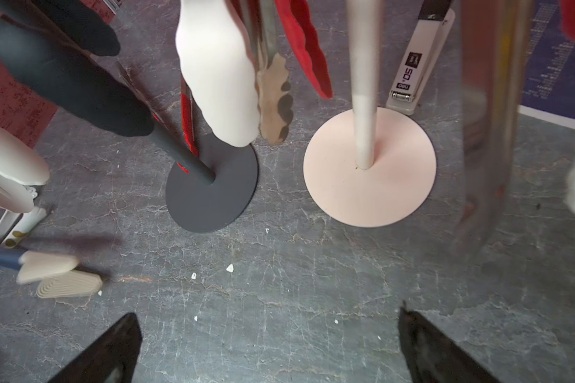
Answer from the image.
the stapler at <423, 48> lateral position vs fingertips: right: 167 millimeters
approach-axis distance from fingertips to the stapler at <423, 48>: 256 millimeters
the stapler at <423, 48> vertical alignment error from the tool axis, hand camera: up: 76 millimeters
